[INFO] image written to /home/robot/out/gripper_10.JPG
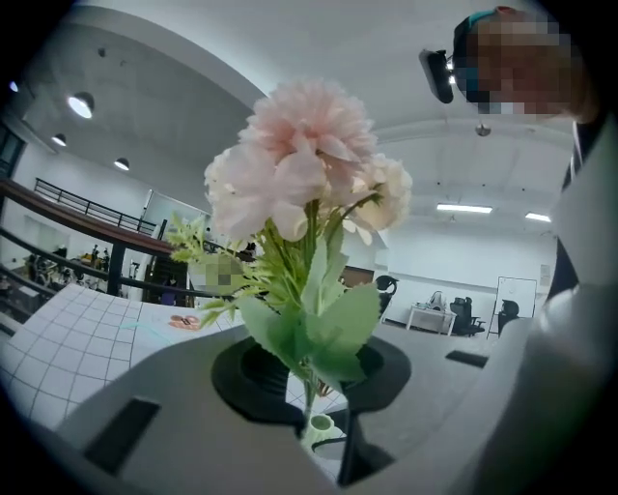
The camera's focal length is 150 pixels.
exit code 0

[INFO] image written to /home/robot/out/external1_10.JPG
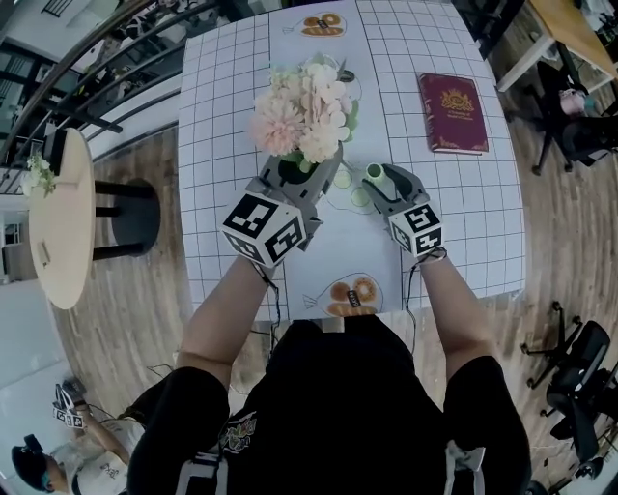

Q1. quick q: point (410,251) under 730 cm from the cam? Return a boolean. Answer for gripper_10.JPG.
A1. true

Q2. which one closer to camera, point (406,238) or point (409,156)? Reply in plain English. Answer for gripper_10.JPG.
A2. Point (409,156) is nearer the lens.

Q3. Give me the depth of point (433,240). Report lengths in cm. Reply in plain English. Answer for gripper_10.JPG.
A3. It's about 328 cm away.

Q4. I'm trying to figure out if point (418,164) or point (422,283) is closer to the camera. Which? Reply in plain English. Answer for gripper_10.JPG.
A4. That's point (418,164).

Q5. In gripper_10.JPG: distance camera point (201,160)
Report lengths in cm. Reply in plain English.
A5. 324 cm or so.

